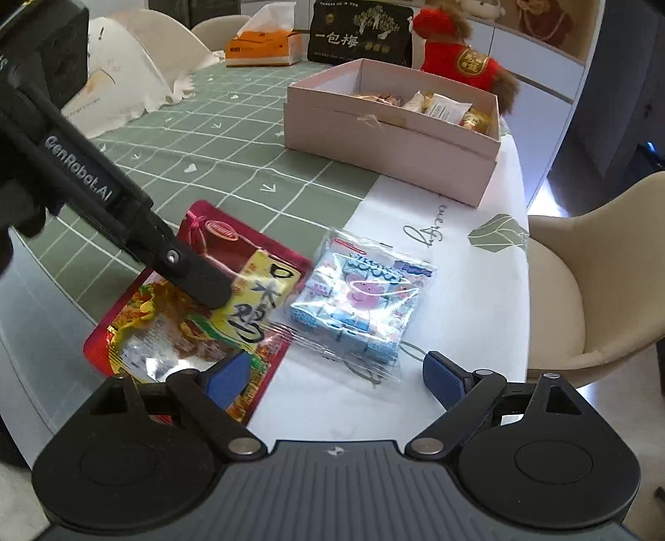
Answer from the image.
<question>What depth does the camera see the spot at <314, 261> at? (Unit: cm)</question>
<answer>19.2</answer>
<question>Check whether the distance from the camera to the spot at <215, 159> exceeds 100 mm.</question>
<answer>yes</answer>
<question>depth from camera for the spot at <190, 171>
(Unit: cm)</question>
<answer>26.6</answer>
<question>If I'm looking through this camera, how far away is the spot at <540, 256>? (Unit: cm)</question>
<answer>70.2</answer>
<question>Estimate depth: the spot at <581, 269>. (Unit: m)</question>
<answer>0.639</answer>
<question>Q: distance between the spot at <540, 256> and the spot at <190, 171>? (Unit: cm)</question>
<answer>81.6</answer>
